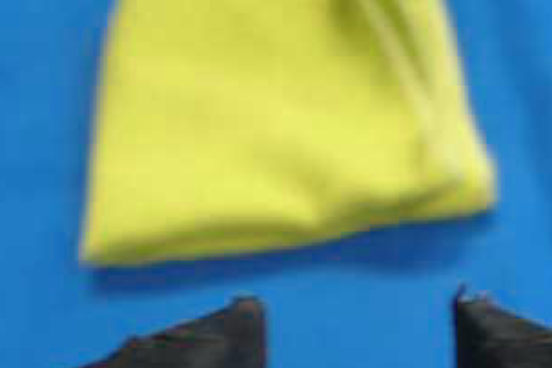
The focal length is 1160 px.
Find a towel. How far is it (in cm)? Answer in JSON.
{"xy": [279, 110], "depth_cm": 45.5}
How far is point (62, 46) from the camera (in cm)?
51.4
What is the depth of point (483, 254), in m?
0.429
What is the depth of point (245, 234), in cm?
42.9
